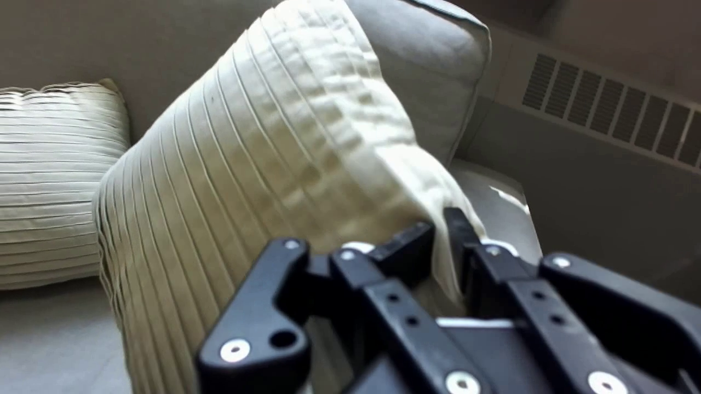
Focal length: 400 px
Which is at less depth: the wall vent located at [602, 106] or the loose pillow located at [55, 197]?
loose pillow

